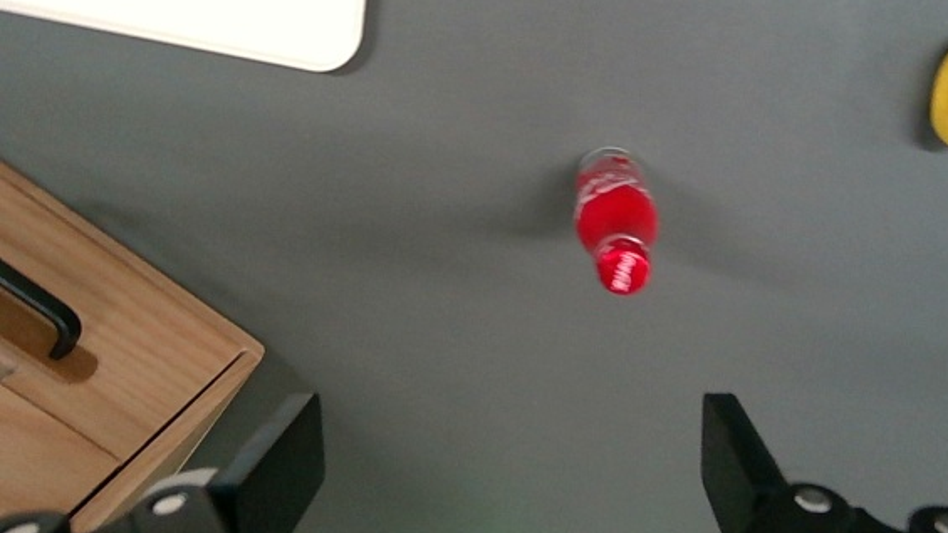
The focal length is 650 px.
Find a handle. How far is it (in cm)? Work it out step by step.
Pixel: (20, 285)
Edges: (19, 272), (72, 349)
Apparent size = √((72 - 19)² + (349 - 272)²) = 93 px
Actual size ≈ 6.3 cm
Distance = focal length × actual size / apparent size = 650 × 6.3 / 93 = 44.0 cm
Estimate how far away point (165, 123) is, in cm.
52.8
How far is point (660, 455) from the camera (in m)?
0.585
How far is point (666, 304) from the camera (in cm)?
54.5
